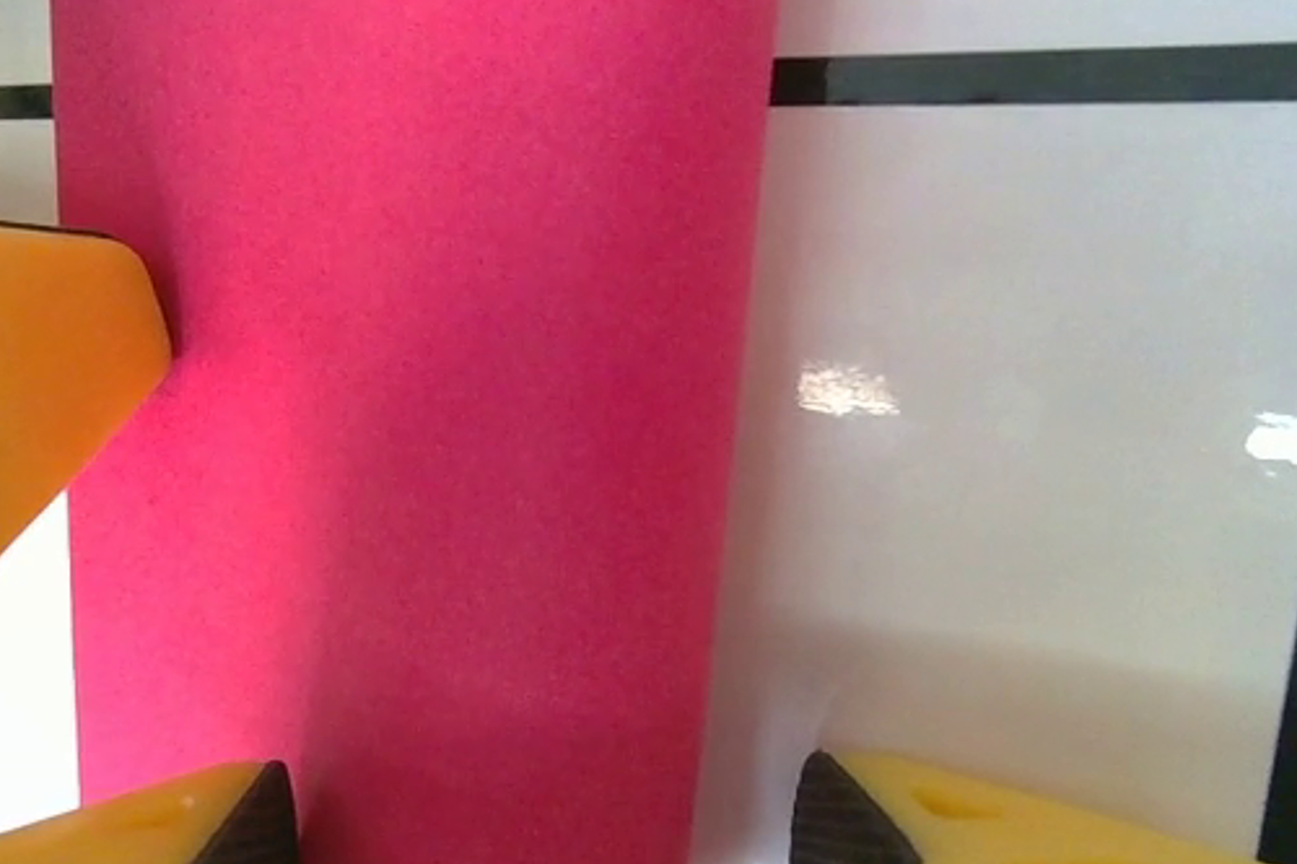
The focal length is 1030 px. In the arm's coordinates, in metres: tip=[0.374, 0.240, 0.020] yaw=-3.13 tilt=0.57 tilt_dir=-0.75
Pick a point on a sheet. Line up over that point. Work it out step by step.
Sheet: at (447, 317)
Where the gripper would land: (549, 809)
Gap right in the image: about -0.009 m
Gap up in the image: about 0.045 m
Image right, in the arm's axes = (cos(yaw), sin(yaw)) = (cos(-3.13), sin(-3.13)) = (-1.000, -0.012)
Image up, in the arm's axes = (-sin(yaw), cos(yaw)) = (0.012, -1.000)
Move = gap right * image right + gap up * image up = -0.009 * (-1.000, -0.012) + 0.045 * (0.012, -1.000) = (0.010, -0.045) m
Target = tip + move = (0.374, 0.240) + (0.010, -0.045) = (0.384, 0.195) m
Length of the move = sqrt(0.010^2 + (-0.045)^2) = 0.046 m
Already lined up (within 0.02 m)? 0.046 >= 0.02, so no
